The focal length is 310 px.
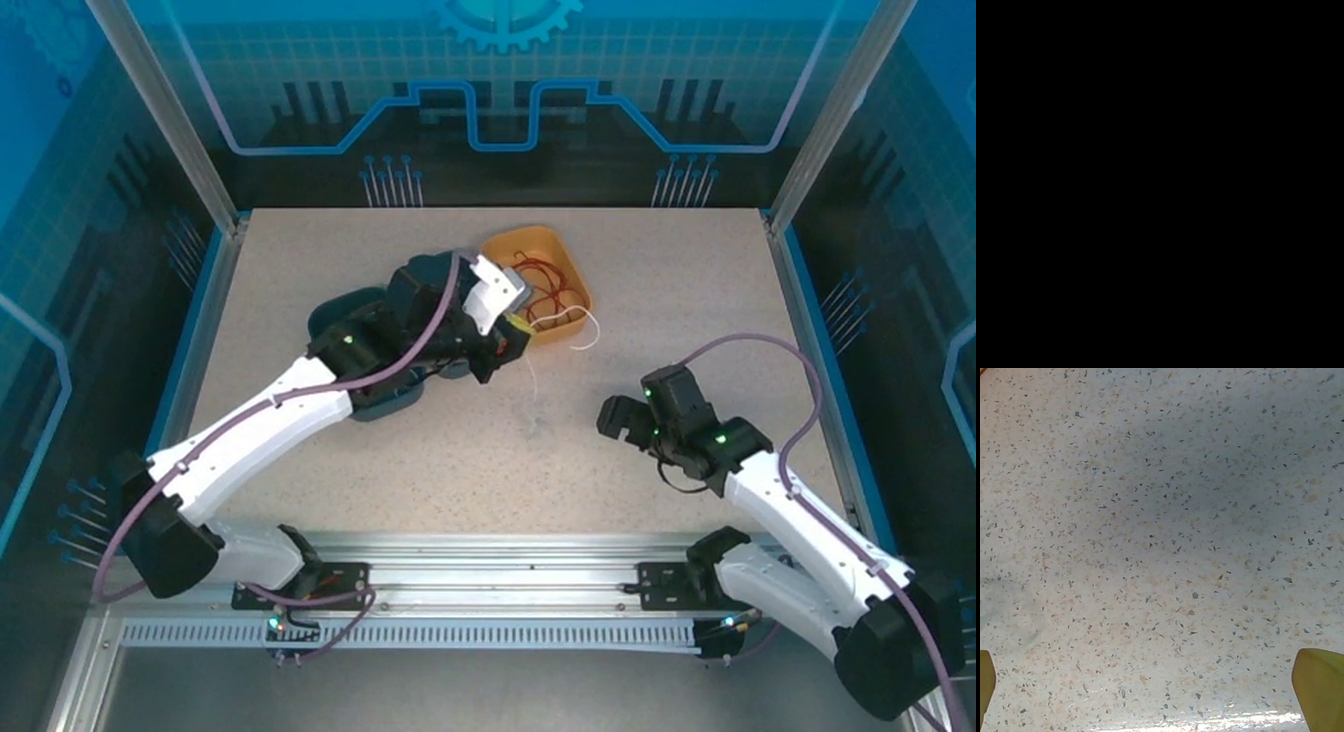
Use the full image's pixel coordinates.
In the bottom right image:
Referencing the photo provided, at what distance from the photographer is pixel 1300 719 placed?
163mm

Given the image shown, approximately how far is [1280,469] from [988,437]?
20.8 centimetres

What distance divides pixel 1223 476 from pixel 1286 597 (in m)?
0.07

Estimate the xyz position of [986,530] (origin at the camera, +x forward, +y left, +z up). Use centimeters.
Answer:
(22.1, 13.3, 1.5)

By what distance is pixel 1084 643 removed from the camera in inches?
7.73

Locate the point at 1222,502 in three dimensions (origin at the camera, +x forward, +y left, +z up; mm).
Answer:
(178, -34, 27)

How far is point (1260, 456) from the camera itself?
0.17 m

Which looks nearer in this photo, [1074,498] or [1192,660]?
[1192,660]

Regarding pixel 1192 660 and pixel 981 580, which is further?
pixel 981 580

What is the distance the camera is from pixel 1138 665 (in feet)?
0.61

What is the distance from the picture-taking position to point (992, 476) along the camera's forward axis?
222mm

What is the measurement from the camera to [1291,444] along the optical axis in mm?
170

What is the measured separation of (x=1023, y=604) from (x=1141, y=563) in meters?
0.09

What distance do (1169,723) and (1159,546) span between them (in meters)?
0.10

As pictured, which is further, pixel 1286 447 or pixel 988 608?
pixel 988 608

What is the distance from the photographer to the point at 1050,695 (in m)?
0.20

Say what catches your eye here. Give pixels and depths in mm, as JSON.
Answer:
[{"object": "table", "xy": [1199, 518], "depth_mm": 181}]

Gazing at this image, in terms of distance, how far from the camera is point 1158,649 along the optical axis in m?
0.18
